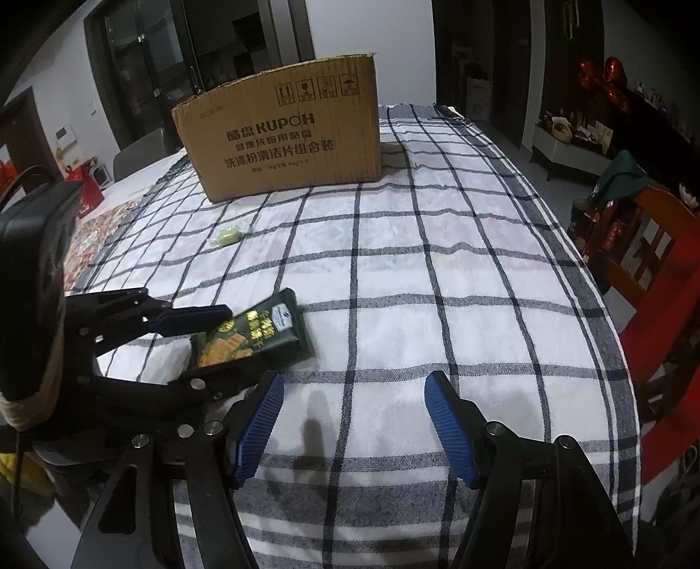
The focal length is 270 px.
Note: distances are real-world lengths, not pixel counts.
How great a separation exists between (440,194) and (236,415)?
10.67 inches

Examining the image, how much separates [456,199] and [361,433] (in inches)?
9.39

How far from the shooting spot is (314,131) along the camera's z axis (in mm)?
237

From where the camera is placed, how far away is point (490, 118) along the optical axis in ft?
8.067

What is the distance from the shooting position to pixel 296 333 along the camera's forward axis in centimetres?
14.9

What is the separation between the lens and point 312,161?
0.881 feet

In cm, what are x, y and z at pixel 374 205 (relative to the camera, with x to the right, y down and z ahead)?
(2.1, -9.7, 25.9)

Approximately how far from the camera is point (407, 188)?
0.275 metres

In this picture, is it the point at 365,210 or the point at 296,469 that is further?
the point at 365,210

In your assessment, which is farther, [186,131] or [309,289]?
[186,131]

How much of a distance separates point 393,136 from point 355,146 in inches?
7.33

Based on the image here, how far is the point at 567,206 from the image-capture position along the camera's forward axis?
1388 millimetres

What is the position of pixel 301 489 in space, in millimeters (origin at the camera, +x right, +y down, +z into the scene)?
(-28, 101, 118)

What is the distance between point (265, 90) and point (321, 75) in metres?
0.058

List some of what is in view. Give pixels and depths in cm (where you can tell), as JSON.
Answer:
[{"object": "red chair", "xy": [670, 307]}, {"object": "small pale green wrapped candy", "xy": [230, 235], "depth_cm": 24.7}, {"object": "brown cardboard box", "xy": [285, 140], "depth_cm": 24.6}]

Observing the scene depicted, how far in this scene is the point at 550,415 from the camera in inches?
4.76

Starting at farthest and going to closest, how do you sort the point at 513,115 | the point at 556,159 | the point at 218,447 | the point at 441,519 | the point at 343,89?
the point at 513,115
the point at 556,159
the point at 343,89
the point at 441,519
the point at 218,447

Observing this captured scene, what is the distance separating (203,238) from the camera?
268mm
